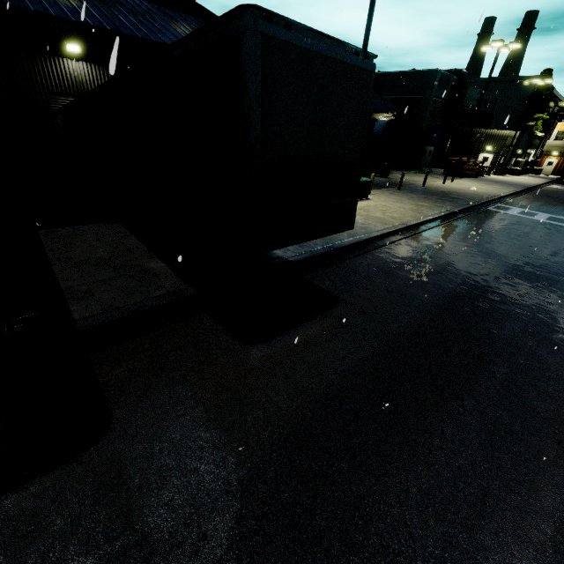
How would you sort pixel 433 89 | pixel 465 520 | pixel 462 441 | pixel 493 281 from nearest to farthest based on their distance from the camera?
pixel 465 520, pixel 462 441, pixel 493 281, pixel 433 89

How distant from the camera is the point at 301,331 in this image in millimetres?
5562

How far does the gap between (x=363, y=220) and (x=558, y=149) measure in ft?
182

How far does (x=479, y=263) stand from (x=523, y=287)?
1.58 meters

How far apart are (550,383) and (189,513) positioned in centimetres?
597

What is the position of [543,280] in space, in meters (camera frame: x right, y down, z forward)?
(8.09, -0.04, 8.73)

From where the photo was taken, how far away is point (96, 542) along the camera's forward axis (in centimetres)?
262

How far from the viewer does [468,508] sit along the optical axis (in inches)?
123

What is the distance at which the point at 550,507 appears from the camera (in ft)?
10.5

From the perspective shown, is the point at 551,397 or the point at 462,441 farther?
the point at 551,397

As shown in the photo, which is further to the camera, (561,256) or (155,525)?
(561,256)

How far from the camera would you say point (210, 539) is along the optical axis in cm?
270

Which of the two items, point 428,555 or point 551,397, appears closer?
point 428,555

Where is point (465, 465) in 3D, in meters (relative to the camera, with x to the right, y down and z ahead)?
(2.30, 2.30, 3.52)

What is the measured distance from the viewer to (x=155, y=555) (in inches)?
101

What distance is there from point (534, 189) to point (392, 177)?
49.3 feet

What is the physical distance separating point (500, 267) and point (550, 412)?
253 inches

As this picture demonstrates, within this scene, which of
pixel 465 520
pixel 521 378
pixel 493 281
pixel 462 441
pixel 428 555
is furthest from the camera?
pixel 493 281

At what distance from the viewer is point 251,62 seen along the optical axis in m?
3.27

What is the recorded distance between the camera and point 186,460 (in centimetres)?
330

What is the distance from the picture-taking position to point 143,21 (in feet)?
36.4

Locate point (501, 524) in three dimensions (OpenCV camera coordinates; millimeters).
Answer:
(2344, 2588, 3006)

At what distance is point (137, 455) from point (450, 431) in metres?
4.09
